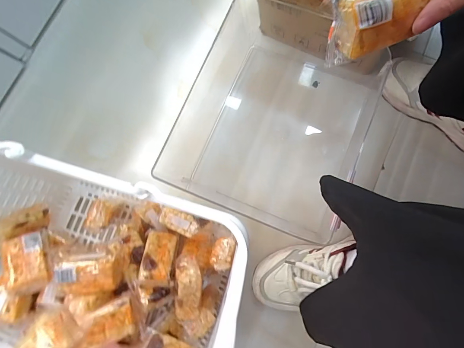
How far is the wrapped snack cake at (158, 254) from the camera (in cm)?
43.5
